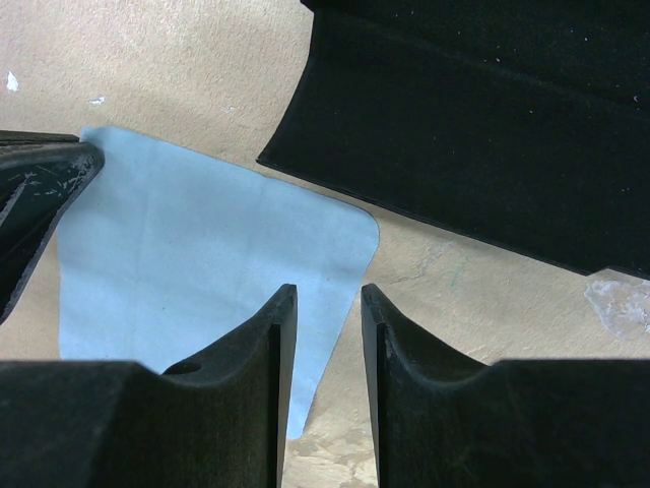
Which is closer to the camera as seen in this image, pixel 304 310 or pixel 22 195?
pixel 22 195

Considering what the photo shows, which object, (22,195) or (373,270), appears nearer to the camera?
(22,195)

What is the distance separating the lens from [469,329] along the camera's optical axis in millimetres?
179

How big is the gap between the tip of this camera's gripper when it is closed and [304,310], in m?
0.039

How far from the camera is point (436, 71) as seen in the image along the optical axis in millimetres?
136

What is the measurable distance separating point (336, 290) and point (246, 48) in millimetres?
104

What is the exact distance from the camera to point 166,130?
0.532 feet

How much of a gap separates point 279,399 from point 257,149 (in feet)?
0.333

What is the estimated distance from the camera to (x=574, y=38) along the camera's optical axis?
0.133 meters

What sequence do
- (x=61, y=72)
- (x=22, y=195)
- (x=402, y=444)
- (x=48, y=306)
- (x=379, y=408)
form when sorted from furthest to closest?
1. (x=48, y=306)
2. (x=61, y=72)
3. (x=22, y=195)
4. (x=379, y=408)
5. (x=402, y=444)

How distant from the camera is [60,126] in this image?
0.167 meters

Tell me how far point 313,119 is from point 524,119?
0.075m

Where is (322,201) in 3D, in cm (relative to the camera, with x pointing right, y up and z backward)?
(-0.4, 2.0, -16.6)

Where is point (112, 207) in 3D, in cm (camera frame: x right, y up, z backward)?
(-9.8, 1.9, -17.7)

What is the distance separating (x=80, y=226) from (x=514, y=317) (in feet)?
0.659

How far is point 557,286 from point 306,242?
10.8 centimetres

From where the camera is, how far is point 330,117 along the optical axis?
5.36 inches

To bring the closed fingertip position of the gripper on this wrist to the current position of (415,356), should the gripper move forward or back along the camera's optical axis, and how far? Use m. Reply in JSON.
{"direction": "back", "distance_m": 0.069}

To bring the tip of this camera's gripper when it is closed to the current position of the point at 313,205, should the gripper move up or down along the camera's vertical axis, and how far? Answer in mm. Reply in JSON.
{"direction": "up", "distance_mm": 34}

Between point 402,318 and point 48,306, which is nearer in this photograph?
point 402,318

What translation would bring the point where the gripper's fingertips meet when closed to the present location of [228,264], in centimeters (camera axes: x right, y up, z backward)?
(-4.6, 0.9, -3.1)

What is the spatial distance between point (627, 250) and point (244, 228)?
0.143 metres

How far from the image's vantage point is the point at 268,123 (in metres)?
0.157

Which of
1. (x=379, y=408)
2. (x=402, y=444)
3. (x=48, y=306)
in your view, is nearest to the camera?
(x=402, y=444)

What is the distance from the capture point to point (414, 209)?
0.121m

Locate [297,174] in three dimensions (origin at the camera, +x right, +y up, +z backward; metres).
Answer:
(-0.010, 0.022, -0.120)

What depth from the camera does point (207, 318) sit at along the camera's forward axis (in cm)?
19.3
